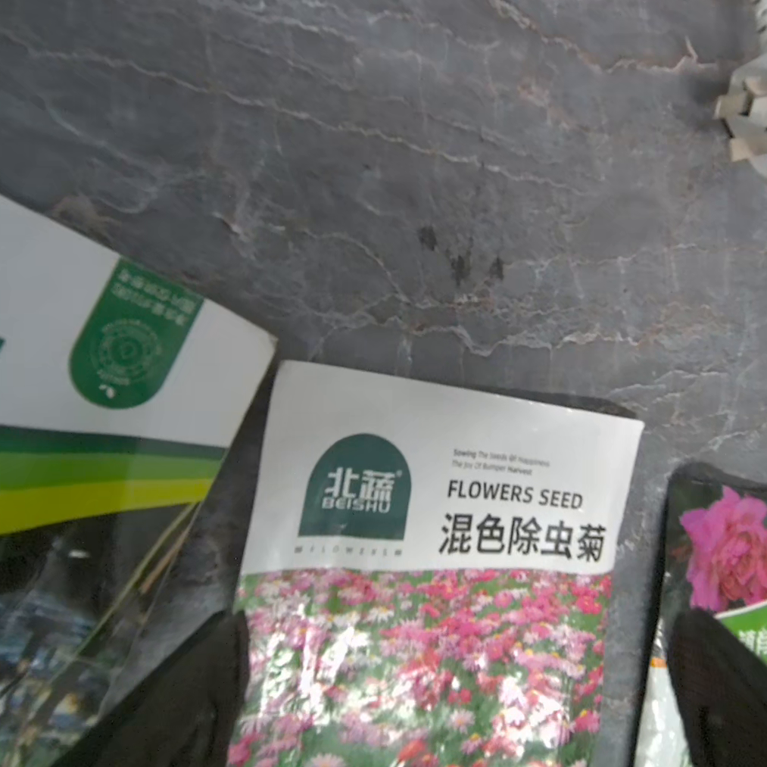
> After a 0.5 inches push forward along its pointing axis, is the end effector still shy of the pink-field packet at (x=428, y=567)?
yes
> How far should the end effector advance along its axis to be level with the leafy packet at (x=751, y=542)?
about 66 millimetres
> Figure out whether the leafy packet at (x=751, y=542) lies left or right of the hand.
right
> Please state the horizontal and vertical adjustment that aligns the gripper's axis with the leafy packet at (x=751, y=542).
right by 104 millimetres, down by 53 millimetres
